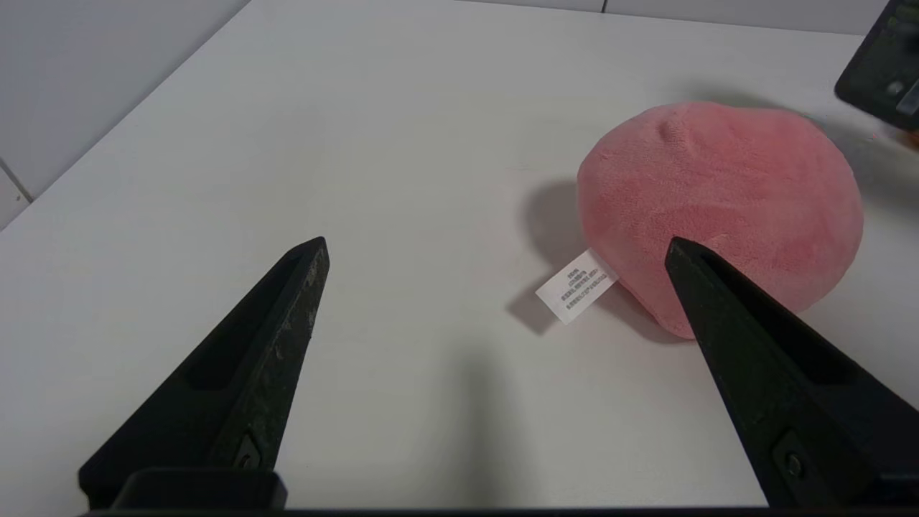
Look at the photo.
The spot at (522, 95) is 0.0 centimetres above the work surface.
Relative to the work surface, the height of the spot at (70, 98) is 2.8 centimetres.
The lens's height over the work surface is 17.3 centimetres.
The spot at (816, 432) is 10.7 centimetres above the work surface.
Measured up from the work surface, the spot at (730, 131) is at 8.0 centimetres.
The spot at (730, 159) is 7.4 centimetres above the work surface.
